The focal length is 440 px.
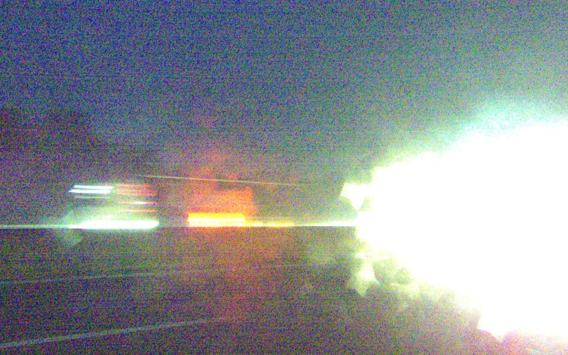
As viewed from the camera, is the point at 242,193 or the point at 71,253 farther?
the point at 242,193

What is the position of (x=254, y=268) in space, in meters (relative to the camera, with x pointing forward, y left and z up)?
(9.89, 0.66, -1.98)

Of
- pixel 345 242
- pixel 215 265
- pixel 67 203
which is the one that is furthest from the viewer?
pixel 67 203

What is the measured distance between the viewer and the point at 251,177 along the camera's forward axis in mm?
34507

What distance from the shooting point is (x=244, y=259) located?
10.9 meters

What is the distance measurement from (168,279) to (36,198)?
4760 centimetres

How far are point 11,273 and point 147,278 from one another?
2691 mm

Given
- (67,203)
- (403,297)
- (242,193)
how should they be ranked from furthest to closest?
(67,203)
(242,193)
(403,297)

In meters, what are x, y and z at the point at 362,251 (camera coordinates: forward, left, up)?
(13.23, -2.33, -2.12)

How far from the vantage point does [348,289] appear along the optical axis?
7746 mm

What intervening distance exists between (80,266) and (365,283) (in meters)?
5.81

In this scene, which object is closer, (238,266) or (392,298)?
(392,298)

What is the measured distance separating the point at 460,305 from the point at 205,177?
1072 inches

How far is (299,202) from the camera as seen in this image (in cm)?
3649

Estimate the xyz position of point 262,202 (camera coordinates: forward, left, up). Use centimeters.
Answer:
(3508, 171, -194)

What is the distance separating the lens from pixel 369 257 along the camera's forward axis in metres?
12.6

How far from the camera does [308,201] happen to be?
3701cm

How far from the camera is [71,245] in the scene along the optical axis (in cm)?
913

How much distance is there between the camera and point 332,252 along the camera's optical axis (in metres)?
12.6

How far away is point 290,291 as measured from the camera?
7.41m

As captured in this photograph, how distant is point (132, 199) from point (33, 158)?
26444 millimetres

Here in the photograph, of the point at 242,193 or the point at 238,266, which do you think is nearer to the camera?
the point at 238,266

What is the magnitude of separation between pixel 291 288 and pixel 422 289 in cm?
235
